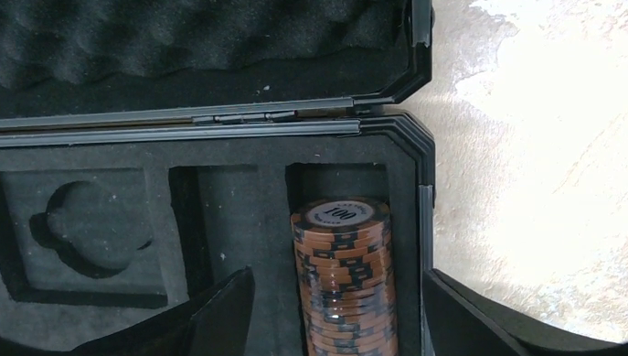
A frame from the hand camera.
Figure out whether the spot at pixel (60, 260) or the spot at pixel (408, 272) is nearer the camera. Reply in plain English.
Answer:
Closer: the spot at pixel (408, 272)
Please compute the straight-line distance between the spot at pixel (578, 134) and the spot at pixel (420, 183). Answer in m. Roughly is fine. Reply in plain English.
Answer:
They're about 0.09 m apart.
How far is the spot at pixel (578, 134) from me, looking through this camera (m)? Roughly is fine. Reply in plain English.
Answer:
Maybe 0.17 m.
